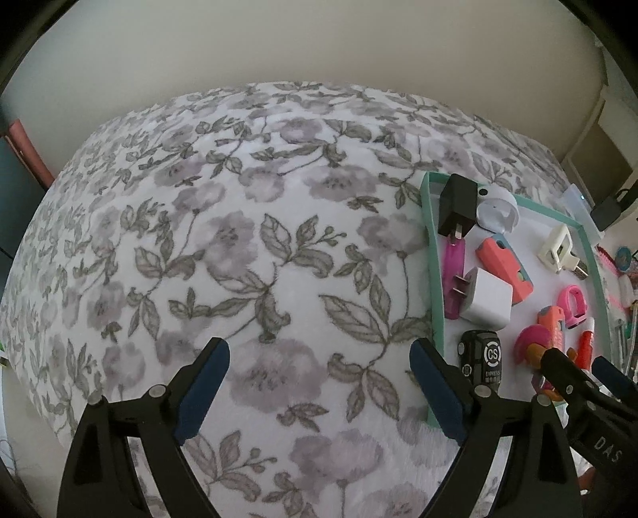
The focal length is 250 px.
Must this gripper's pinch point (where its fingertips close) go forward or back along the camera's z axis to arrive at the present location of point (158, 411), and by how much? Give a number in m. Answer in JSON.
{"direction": "back", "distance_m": 0.073}

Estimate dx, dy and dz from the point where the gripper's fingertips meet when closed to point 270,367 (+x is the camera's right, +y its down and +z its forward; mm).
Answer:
(-35, 35, 39)

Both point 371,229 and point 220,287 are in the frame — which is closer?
point 220,287

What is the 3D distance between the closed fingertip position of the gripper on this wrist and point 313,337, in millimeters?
51

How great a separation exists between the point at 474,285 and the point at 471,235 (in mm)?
76

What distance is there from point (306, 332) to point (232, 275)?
0.080 metres

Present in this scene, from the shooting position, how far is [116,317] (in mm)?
183

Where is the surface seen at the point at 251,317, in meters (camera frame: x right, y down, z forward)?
(-0.053, 0.034, 0.186)

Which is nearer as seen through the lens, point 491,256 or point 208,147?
point 491,256

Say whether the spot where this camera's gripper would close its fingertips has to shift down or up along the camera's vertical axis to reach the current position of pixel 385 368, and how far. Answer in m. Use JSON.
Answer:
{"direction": "down", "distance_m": 0.035}

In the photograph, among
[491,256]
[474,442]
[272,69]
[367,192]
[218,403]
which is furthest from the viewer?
[272,69]

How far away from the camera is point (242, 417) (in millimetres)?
153

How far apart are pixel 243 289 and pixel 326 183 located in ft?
0.447

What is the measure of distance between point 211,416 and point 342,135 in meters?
0.331

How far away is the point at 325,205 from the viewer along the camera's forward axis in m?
0.231

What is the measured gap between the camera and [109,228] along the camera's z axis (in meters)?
0.231

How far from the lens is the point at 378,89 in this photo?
0.346m

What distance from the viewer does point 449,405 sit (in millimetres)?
68

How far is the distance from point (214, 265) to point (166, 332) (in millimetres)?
74

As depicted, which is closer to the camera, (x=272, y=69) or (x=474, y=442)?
(x=474, y=442)

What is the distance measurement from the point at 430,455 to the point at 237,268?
0.223 meters

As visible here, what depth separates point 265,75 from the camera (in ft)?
1.223

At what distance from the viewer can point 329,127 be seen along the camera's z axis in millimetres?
272

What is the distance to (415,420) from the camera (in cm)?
15.0

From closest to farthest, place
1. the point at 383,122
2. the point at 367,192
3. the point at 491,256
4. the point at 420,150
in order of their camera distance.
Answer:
the point at 491,256
the point at 367,192
the point at 420,150
the point at 383,122

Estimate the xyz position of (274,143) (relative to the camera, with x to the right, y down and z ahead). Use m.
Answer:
(-0.054, -0.162, 0.271)

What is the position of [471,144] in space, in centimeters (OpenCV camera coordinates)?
(23.5, -19.8, 28.3)
